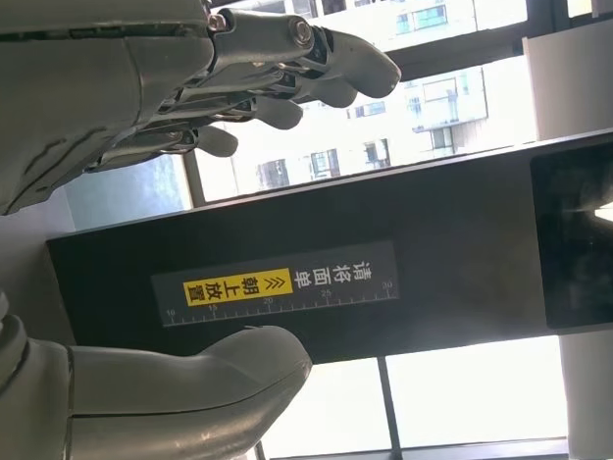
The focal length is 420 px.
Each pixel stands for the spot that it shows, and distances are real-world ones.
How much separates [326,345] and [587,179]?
209mm

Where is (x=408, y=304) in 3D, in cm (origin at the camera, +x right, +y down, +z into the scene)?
(7.3, 5.4, 31.4)

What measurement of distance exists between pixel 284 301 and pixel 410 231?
4.14 inches

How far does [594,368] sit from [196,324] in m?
1.305

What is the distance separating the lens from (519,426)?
1.365m

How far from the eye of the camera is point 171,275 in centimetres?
32.5

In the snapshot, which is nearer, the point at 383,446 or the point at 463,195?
the point at 463,195

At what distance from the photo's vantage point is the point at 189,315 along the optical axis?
330 millimetres

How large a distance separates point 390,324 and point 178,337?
0.166 metres

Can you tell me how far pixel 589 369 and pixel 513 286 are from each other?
1.190m

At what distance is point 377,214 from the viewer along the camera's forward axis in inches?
11.98

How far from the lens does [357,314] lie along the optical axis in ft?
1.046

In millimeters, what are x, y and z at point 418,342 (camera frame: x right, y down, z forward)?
(81, 83, 318)

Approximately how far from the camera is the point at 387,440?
4.562 feet

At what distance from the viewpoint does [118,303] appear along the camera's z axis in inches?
13.10

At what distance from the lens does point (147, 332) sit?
335mm

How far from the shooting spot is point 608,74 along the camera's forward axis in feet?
3.811

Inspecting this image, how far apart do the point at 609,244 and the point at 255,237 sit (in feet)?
0.778

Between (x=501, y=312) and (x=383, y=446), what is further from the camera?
(x=383, y=446)

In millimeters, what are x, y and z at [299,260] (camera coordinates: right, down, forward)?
(-6, 22, 315)
